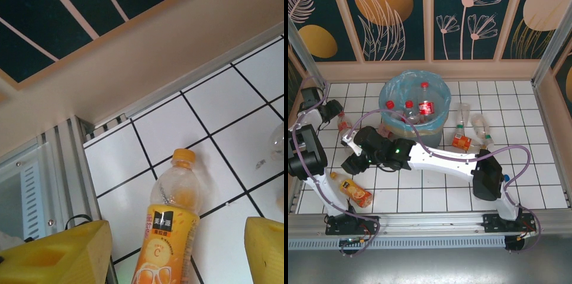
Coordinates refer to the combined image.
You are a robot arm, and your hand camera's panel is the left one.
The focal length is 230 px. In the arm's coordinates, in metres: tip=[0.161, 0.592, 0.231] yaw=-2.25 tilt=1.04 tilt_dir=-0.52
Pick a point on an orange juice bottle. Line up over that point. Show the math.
Orange juice bottle: at (166, 237)
Where the gripper would land: (225, 268)
Gap right in the picture ≈ -0.052 m
Gap up in the picture ≈ 0.026 m
Picture right, in the arm's axes = (cos(yaw), sin(yaw)) = (cos(-2.25), sin(-2.25)) = (-0.628, -0.778)
Picture up, in the arm's axes = (-sin(yaw), cos(yaw)) = (0.778, -0.628)
Move = gap right × picture right + gap up × picture up = -0.052 × (-0.628, -0.778) + 0.026 × (0.778, -0.628) = (0.053, 0.024) m
New position = tip + move = (0.161, 0.592) + (0.053, 0.024) = (0.214, 0.616) m
Distance to move = √(0.053² + 0.024²) = 0.058 m
Lined up already (within 0.02 m)? 0.058 ≥ 0.02, so no
